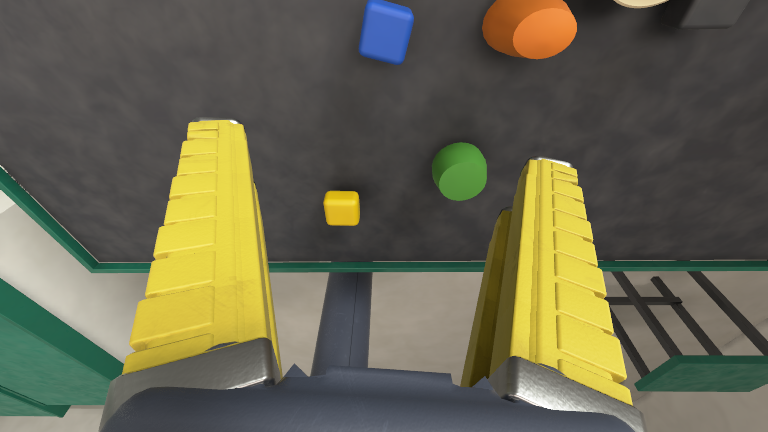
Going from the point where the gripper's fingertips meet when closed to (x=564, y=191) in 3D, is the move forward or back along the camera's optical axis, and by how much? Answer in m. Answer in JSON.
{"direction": "back", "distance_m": 0.033}

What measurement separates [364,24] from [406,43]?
0.165 feet

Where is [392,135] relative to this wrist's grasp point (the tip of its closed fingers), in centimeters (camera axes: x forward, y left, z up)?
(33.7, -1.3, 11.1)

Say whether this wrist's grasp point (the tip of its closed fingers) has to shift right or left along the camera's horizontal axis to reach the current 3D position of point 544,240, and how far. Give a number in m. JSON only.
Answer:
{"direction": "right", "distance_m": 0.048}

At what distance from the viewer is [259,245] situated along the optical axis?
3.34 inches

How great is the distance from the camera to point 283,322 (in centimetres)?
263.0

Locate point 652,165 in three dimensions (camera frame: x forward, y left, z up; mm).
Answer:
(514, -460, 87)

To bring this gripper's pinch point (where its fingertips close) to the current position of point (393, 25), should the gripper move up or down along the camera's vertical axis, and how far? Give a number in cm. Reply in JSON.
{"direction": "up", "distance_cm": 18.8}

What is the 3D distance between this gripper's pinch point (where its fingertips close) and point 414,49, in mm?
328

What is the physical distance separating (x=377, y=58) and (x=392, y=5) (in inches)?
2.13

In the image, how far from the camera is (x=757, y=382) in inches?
61.21

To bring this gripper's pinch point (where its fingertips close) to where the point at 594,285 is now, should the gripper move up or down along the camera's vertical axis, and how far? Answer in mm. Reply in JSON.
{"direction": "down", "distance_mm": 37}

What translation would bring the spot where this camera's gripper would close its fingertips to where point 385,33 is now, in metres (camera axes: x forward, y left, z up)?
(0.186, -0.001, 0.183)

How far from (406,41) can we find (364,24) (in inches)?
1.95

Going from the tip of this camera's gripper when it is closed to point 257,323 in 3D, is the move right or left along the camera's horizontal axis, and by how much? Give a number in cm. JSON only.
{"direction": "left", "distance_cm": 2.7}

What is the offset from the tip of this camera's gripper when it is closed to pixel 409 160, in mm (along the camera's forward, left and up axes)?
(368, -43, 76)

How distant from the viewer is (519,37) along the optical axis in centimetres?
31.0

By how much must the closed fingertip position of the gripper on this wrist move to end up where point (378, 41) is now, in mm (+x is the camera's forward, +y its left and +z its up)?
(191, 7, 177)

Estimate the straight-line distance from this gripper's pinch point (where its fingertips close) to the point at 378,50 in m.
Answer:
0.260

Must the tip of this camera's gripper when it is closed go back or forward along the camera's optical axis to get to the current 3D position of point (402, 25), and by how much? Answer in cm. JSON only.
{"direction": "forward", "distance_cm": 18.1}
